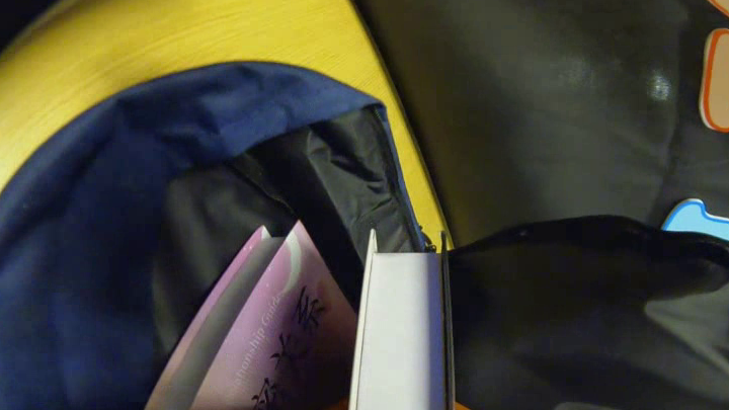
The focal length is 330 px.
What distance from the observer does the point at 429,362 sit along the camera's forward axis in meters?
0.103

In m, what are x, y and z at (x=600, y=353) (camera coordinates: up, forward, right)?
(-0.083, 0.119, 0.124)

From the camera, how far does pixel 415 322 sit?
0.119 meters

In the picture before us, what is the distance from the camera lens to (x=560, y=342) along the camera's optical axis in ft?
0.441

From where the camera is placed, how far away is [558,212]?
0.376 m

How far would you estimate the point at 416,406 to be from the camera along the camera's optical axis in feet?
0.288

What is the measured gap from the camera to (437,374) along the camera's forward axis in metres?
0.098

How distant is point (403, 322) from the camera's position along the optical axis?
12.0cm

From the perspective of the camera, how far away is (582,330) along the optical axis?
13.1 cm

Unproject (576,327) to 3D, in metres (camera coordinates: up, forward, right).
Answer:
(-0.070, 0.134, 0.114)

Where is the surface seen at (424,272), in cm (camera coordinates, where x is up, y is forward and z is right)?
(-3.4, 14.0, 2.7)

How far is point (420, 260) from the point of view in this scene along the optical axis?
146mm
